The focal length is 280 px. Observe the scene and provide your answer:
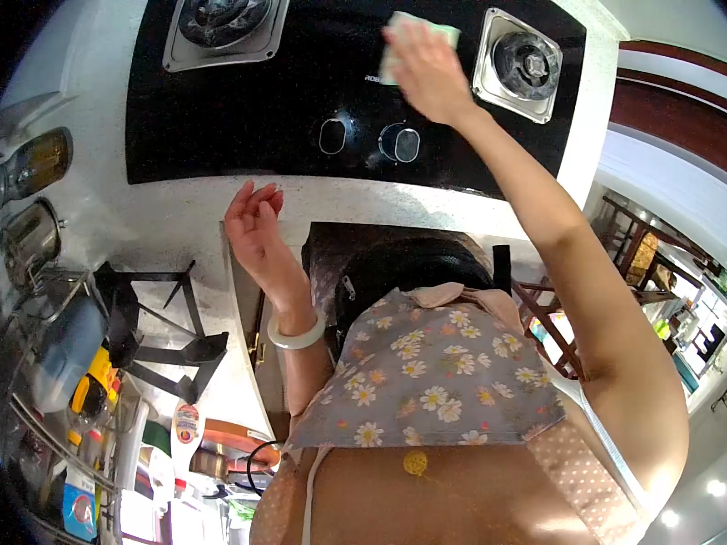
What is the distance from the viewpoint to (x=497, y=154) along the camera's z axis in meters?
0.28

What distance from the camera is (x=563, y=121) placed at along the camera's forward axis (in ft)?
1.22

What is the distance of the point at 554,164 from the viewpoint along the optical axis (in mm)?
424

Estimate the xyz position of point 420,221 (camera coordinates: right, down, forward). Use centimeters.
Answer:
(9.5, -8.7, 46.2)

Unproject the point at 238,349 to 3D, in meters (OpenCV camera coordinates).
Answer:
(-0.268, 0.161, 0.536)

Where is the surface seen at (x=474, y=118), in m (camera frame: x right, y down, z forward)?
(0.130, -0.190, 0.284)

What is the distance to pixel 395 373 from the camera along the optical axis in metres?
0.21

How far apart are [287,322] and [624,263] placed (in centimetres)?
219.3

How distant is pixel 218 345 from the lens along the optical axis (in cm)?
45.7

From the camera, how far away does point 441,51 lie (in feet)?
0.94

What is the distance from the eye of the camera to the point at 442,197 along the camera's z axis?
443mm

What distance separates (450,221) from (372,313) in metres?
0.24

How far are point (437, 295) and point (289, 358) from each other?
19.6cm

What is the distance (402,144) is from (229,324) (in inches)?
17.58

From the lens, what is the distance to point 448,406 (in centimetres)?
16.3

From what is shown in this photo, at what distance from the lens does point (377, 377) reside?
0.686 feet
